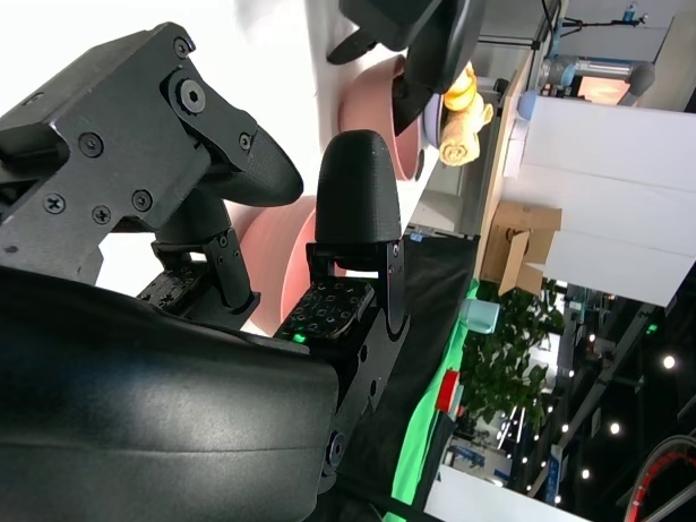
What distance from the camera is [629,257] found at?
7.040 feet

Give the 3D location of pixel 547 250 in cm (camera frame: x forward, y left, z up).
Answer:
(218.4, -97.7, 5.0)

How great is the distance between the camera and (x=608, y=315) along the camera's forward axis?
487.7cm

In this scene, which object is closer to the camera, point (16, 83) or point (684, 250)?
point (16, 83)

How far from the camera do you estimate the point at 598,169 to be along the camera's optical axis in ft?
6.42

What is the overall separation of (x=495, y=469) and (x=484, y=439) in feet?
1.33

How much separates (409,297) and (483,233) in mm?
1008

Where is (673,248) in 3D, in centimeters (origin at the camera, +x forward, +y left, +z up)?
(204.5, -151.0, 5.8)

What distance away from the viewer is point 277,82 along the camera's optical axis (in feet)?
1.02

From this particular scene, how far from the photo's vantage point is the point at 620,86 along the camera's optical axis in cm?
231.0

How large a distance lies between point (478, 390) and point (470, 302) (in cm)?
307.3

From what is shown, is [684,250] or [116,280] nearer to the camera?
[116,280]

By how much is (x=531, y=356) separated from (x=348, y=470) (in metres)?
3.78

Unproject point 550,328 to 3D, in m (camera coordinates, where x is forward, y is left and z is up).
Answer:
(4.026, -1.837, -0.617)

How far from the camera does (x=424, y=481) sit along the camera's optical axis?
1297mm

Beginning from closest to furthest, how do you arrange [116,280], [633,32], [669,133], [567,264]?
1. [116,280]
2. [669,133]
3. [567,264]
4. [633,32]

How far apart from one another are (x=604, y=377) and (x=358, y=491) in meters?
5.14

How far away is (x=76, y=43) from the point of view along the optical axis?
0.580 ft

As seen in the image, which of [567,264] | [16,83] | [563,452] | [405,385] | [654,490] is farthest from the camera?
[563,452]

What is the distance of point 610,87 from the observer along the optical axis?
2.33 m

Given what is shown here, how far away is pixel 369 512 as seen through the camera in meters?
0.85

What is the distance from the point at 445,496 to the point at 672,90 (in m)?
3.88

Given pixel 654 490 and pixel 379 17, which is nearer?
pixel 379 17
